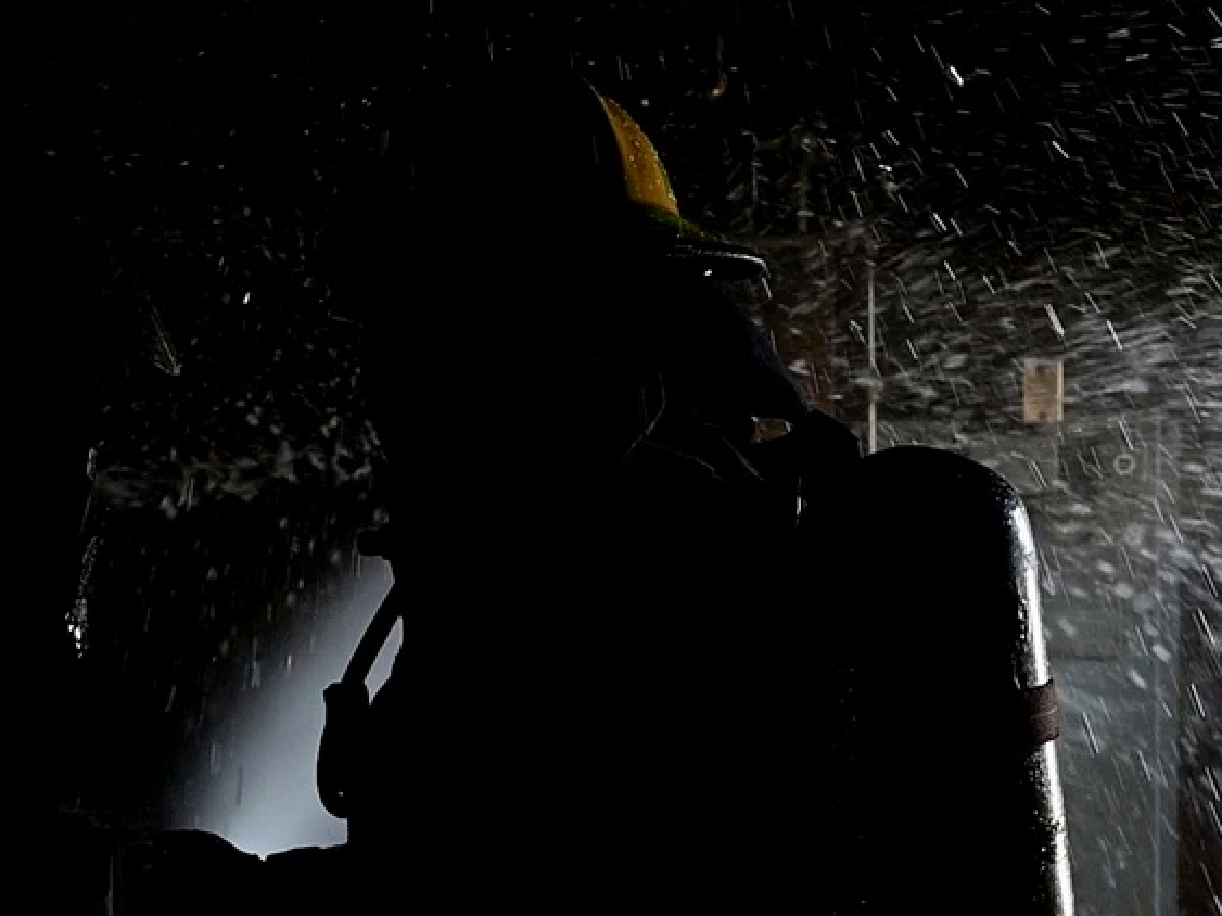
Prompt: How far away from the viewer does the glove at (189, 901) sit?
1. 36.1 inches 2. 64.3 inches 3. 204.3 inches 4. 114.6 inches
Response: 2

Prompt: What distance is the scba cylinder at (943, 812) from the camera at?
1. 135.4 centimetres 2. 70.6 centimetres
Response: 1

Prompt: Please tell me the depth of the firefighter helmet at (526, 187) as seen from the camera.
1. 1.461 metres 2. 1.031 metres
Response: 1

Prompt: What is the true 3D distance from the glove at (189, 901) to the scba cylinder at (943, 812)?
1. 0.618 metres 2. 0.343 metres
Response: 1

